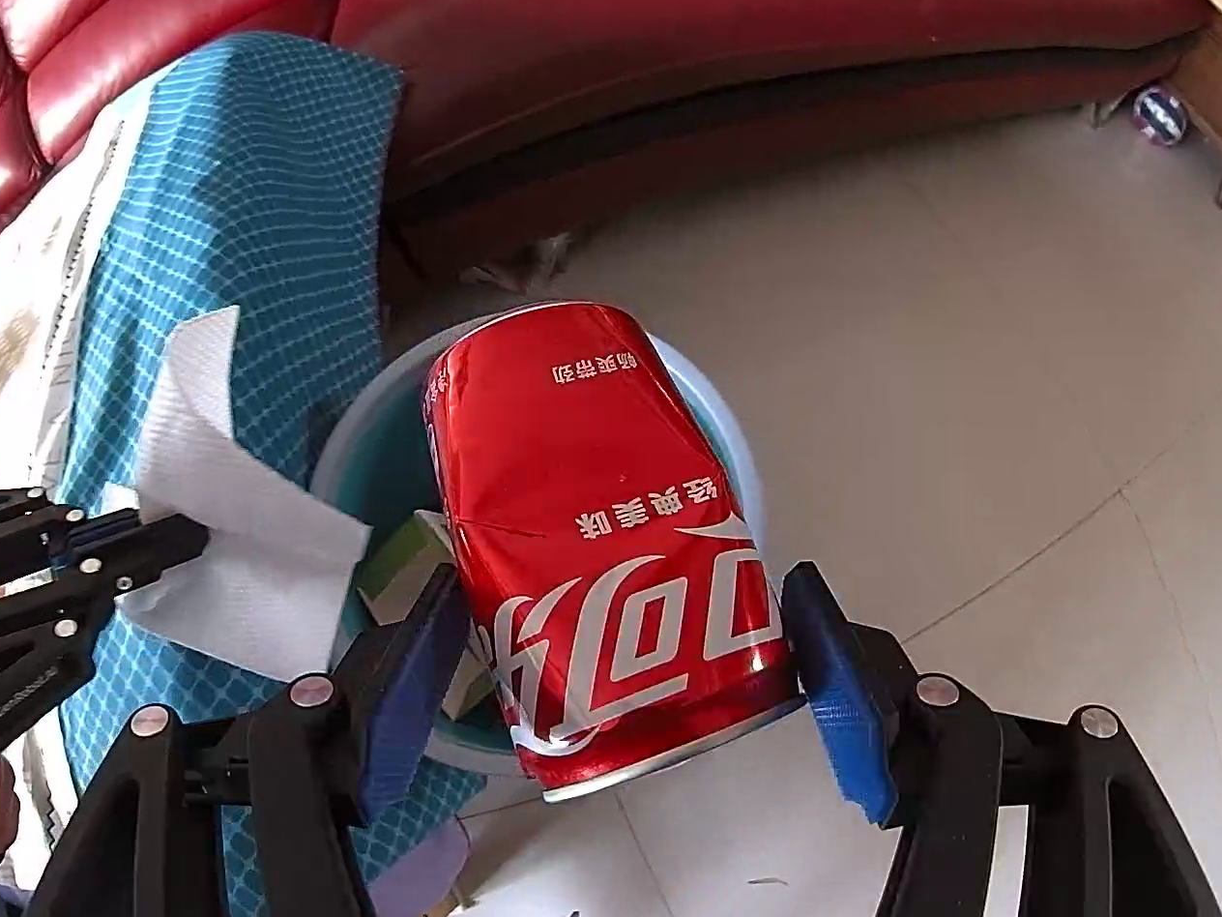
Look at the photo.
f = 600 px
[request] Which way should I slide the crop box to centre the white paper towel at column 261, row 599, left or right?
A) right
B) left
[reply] B)
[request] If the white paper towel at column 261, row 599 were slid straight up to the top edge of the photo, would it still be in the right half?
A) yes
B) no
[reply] B)
